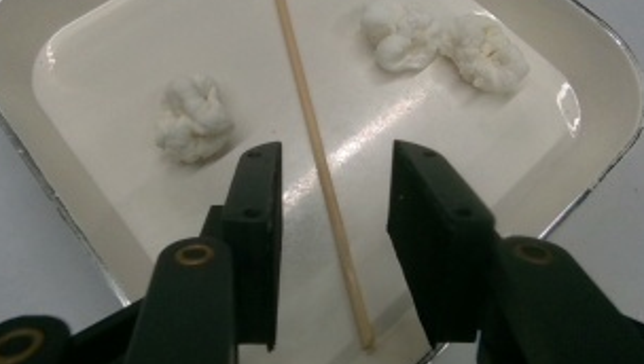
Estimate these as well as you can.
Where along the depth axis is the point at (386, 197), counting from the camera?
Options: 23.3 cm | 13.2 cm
13.2 cm

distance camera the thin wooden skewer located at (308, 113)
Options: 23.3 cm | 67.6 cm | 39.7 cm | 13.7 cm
13.7 cm

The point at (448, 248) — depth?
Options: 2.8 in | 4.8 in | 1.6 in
2.8 in

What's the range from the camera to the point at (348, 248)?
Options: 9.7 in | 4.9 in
4.9 in

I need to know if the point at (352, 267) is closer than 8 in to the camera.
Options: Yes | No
Yes

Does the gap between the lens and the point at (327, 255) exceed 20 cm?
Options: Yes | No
No

